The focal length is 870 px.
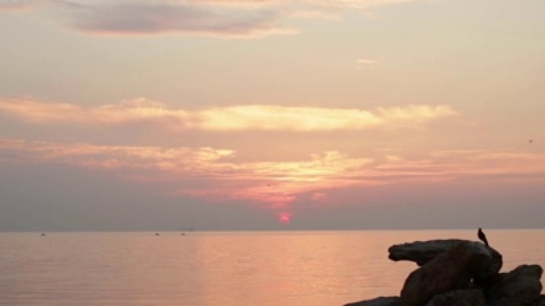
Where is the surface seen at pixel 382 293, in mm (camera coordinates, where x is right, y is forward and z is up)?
(9114, 72575, -11643)

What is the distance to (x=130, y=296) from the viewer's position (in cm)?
7181

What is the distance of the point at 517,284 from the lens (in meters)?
31.9

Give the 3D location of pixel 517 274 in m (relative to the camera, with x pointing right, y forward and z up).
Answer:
(9.23, 33.02, -4.59)

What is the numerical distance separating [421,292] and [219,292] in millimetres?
47222

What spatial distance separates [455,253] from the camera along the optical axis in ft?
102

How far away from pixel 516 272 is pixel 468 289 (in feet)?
12.1

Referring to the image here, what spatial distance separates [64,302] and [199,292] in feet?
48.9

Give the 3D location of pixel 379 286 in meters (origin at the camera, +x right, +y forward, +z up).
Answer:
(9.84, 80.29, -12.28)

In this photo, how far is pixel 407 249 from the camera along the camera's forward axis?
114 feet

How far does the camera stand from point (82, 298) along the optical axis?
6839 cm

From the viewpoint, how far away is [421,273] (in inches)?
1230

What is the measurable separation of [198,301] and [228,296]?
18.5 ft

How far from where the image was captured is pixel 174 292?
7717 centimetres

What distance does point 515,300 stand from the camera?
30857 mm

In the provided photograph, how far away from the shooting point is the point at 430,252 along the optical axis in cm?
3448
